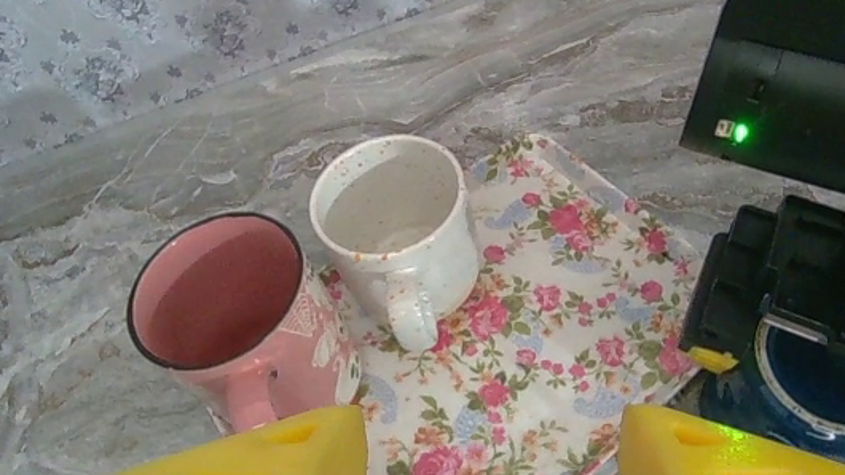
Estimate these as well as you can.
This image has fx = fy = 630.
(1) For alignment with the gripper, which side of the frame should the white speckled mug located at (388, 208) be shifted toward?
Solution: right
(2) Horizontally, is the gripper on the left of the pink mug located at (231, 311)? Reply YES or NO.
Solution: NO
(3) In the image, going from the white speckled mug located at (388, 208) to the pink mug located at (231, 311), is the direction up or down?
Solution: down
